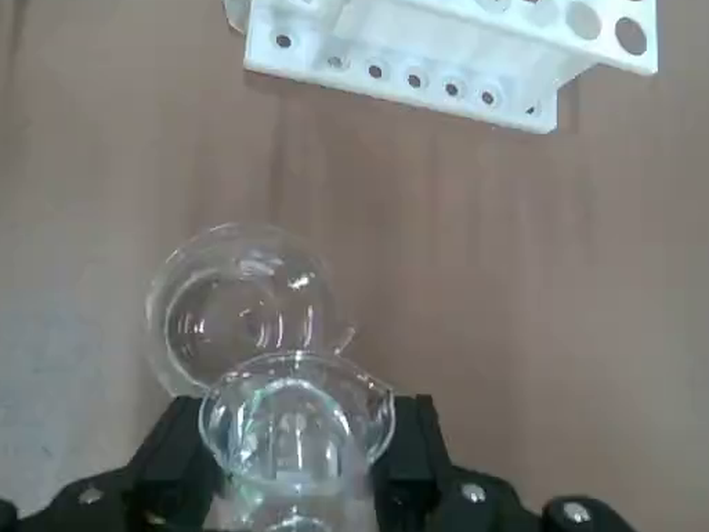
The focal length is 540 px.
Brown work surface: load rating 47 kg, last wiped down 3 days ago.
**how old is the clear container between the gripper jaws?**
can't tell from the photo

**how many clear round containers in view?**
two

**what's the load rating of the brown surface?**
The brown surface is rated for 47 kg.

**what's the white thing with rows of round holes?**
It looks like a test tube rack.

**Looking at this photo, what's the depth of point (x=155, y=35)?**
31.1 cm

